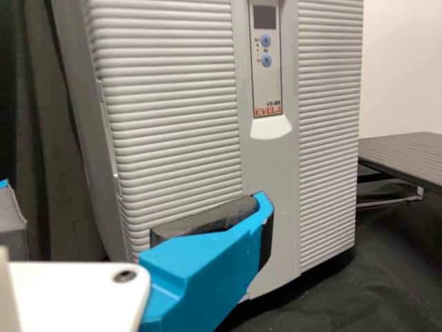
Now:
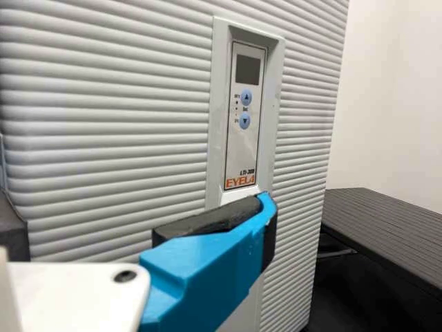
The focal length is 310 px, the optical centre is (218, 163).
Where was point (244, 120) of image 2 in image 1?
[266, 59]
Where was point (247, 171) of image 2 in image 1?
[273, 103]
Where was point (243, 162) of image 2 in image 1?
[269, 95]
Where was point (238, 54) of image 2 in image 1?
[254, 5]
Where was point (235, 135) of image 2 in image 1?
[258, 72]
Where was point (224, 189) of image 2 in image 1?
[254, 116]
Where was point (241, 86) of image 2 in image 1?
[260, 31]
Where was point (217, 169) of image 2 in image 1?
[246, 100]
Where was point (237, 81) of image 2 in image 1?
[255, 27]
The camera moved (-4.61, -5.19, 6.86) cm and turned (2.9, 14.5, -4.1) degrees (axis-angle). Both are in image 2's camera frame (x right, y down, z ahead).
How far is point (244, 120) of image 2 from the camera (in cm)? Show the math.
Same point in image 1: (266, 59)
Lens distortion: small
With the camera's turn undone = (266, 59) rotated by (-2.9, -14.5, 4.1) degrees = (194, 78)
Shift in x = 194 − 244 = -50 px
Pixels from centre = 194 − 218 = -24 px
Depth = (focal length × move right − pixels from centre × move ahead) ÷ shift = (310 × (-4.61) − (-24) × 6.86) ÷ (-50) = (-1429.1 − (-164.64)) ÷ (-50) = -1264.46 ÷ (-50) = 25.3 cm
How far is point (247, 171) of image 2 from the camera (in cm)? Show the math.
Same point in image 1: (273, 103)
Lens distortion: small
With the camera's turn undone = (273, 103) rotated by (-2.9, -14.5, 4.1) degrees = (197, 121)
Shift in x = 197 − 247 = -50 px
Pixels from centre = 197 − 218 = -21 px
Depth = (focal length × move right − pixels from centre × move ahead) ÷ shift = (310 × (-4.61) − (-21) × 6.86) ÷ (-50) = (-1429.1 − (-144.06)) ÷ (-50) = -1285.04 ÷ (-50) = 25.7 cm
